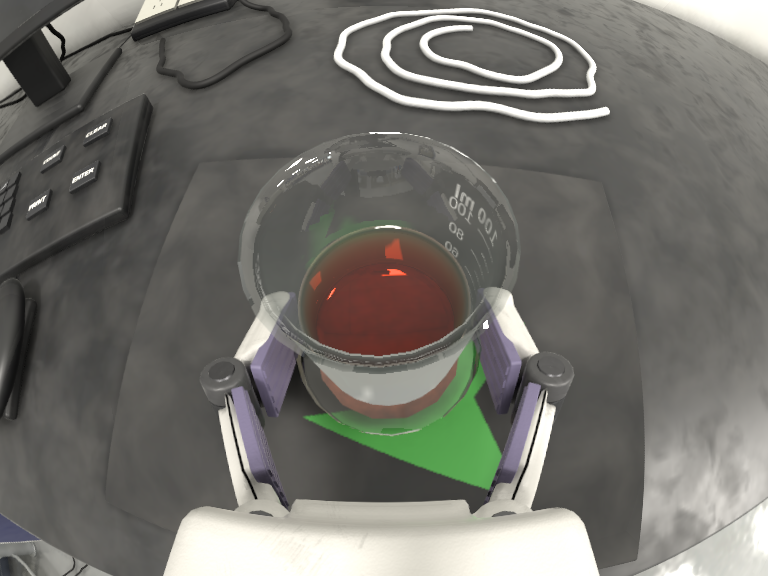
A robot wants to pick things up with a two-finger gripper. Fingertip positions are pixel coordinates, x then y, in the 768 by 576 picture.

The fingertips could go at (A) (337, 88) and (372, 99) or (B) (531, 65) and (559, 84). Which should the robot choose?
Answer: B

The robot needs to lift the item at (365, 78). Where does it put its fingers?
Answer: [[409, 41], [440, 45]]

